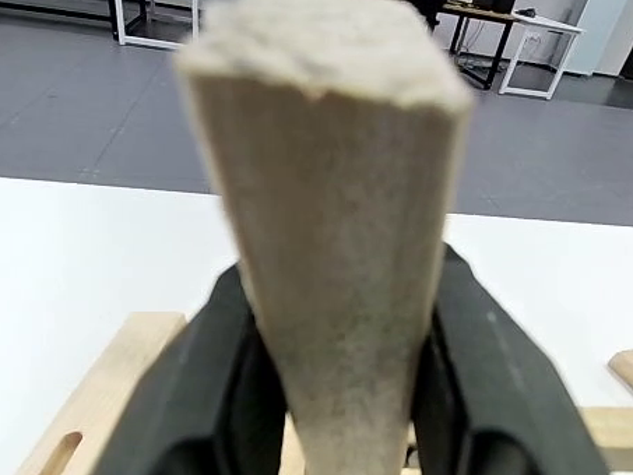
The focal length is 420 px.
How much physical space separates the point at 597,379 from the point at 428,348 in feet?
1.243

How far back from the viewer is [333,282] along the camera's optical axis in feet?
0.179

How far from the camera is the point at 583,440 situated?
0.171ft

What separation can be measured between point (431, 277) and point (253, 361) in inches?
1.05

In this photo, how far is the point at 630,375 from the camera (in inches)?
13.93

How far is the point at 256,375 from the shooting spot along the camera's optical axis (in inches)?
2.35

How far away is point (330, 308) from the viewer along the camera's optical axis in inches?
2.23

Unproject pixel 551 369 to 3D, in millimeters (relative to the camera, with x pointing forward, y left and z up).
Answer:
(56, -31, -17)

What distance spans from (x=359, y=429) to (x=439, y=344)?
2.5 cm

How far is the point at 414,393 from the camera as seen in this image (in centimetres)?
6.8

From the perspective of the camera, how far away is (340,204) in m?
0.050

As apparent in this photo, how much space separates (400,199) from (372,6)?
0.029 meters

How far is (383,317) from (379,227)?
14mm

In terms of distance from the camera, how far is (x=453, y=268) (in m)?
0.068

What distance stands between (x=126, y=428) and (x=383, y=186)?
44mm

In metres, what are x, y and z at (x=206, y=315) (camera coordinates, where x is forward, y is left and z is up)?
(0.062, 0.016, -0.011)

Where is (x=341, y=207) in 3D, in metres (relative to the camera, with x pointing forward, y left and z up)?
(0.050, -0.003, 0.004)

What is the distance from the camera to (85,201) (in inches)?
17.49
